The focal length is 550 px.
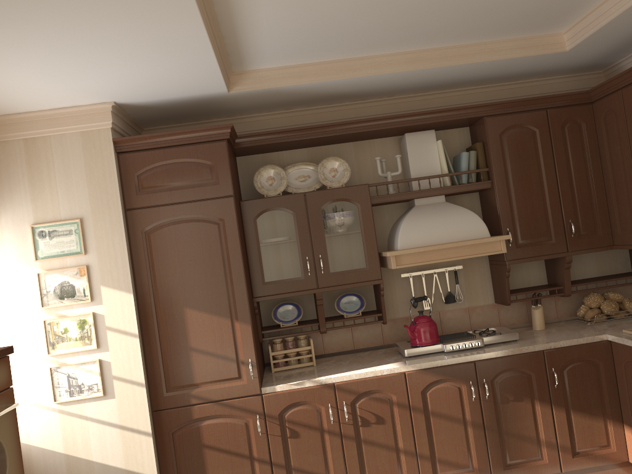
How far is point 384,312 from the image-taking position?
3.45 metres

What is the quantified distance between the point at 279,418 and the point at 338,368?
0.46 m

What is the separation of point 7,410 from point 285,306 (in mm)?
1799

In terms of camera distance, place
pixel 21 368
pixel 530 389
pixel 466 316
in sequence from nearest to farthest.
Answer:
1. pixel 21 368
2. pixel 530 389
3. pixel 466 316

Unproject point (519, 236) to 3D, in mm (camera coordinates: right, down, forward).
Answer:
(1287, -6, 3452)

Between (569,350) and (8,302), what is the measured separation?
10.3ft

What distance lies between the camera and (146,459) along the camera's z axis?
2951 millimetres

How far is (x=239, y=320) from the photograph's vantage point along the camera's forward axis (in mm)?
3036

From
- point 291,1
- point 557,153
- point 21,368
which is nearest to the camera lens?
point 291,1

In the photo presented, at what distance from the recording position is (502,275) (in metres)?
3.54

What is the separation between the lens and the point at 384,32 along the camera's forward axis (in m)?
2.78

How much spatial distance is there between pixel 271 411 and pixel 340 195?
133cm

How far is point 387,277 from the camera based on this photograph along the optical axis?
3694 mm

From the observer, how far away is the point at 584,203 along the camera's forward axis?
3.48 meters

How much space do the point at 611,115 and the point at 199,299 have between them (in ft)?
8.81

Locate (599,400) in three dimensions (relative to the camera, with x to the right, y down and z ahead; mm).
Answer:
(1628, 937, 3141)

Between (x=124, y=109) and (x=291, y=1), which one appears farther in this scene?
(x=124, y=109)

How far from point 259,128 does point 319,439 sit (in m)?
1.99

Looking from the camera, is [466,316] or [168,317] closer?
[168,317]

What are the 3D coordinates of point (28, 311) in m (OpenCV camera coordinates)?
(-1.55, 0.40, 2.94)

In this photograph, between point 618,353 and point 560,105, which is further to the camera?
point 560,105

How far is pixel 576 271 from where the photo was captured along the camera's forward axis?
3.77 m

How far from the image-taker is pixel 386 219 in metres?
3.71
